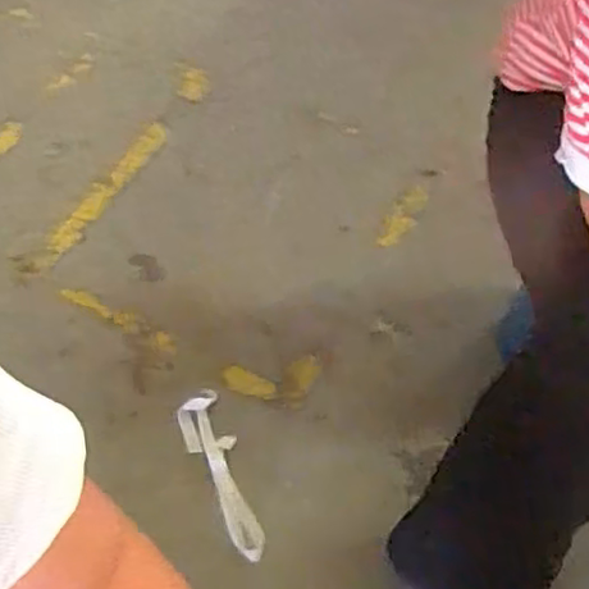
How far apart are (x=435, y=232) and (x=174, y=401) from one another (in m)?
0.462

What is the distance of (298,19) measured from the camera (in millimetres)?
1546

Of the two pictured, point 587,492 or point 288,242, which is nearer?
point 587,492

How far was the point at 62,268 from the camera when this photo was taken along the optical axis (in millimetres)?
1147

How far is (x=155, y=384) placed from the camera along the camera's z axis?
1.047 m

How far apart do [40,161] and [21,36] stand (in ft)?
1.029

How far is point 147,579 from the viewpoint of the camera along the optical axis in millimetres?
355

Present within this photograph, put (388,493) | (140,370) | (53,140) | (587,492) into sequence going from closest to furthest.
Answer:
1. (587,492)
2. (388,493)
3. (140,370)
4. (53,140)

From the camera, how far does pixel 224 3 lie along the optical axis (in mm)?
1545

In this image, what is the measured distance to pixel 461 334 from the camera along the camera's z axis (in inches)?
43.19

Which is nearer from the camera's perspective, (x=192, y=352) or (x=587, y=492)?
(x=587, y=492)

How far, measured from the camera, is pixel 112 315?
43.18 inches

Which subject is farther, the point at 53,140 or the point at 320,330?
the point at 53,140

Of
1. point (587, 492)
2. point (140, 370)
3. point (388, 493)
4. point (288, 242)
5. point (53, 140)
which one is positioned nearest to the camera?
point (587, 492)

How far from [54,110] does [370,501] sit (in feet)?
2.780

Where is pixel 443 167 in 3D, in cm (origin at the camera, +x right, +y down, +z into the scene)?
(22.8, -19.5, 132.7)

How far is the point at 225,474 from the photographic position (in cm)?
96.1

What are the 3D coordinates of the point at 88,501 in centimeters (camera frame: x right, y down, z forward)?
(-9.4, 9.4, 35.6)

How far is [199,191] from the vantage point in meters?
1.265

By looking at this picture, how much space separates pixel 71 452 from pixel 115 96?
1185 mm

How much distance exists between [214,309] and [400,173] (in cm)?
38.7

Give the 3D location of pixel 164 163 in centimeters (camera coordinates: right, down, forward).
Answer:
(-20.8, -20.7, 129.7)

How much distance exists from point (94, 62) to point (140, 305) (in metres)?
0.548
